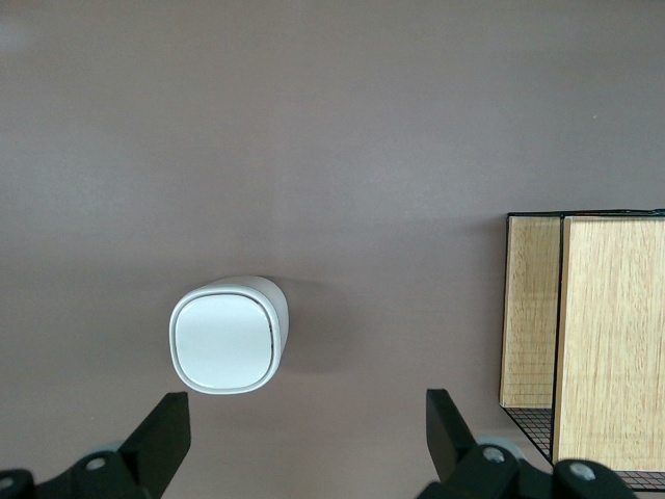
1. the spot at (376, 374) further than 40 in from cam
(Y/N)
N
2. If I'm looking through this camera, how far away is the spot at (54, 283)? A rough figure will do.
61 cm from the camera.
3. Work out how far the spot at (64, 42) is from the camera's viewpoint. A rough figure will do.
It's 59 cm away.
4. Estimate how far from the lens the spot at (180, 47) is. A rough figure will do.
It's about 59 cm away.
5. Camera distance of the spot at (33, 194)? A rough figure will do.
The camera is 60 cm from the spot at (33, 194).
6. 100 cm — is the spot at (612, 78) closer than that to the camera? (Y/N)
Y
